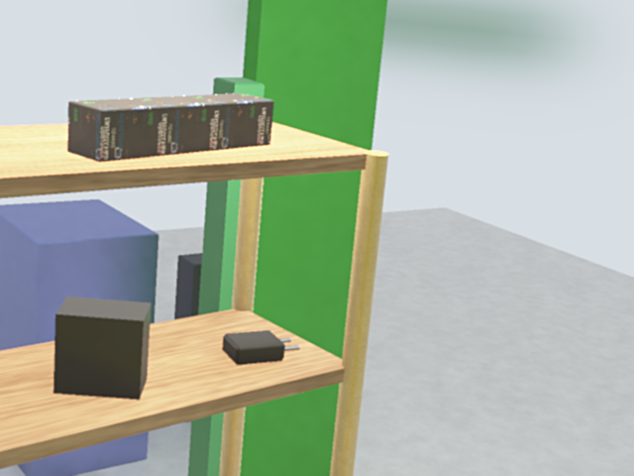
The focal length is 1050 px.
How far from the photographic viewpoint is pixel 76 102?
2.530 ft

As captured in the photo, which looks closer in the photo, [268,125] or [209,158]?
[209,158]

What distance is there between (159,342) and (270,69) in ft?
6.507

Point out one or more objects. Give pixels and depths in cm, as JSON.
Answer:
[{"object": "block", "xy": [101, 348], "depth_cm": 82.9}, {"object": "plug", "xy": [256, 347], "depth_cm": 92.8}, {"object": "box", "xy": [167, 125], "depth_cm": 79.9}]

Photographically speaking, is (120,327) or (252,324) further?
(252,324)

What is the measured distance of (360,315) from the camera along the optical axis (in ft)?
3.044

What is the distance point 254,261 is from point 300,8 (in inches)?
75.84

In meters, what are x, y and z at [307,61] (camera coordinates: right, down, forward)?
(-0.026, -0.490, 2.929)

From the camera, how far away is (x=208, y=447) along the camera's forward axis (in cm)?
235.3

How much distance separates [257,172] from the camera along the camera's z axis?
32.38 inches

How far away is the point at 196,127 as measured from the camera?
82.1 centimetres

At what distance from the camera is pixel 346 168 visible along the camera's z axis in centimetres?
88.2

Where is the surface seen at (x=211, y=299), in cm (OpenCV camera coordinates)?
(-22.9, 13.4, 229.0)

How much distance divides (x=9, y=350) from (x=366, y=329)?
31.0 centimetres

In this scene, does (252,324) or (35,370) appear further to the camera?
(252,324)

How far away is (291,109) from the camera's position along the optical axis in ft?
9.652

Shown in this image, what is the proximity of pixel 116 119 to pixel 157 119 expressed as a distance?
0.124 ft

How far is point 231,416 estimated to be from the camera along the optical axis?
3.597 feet
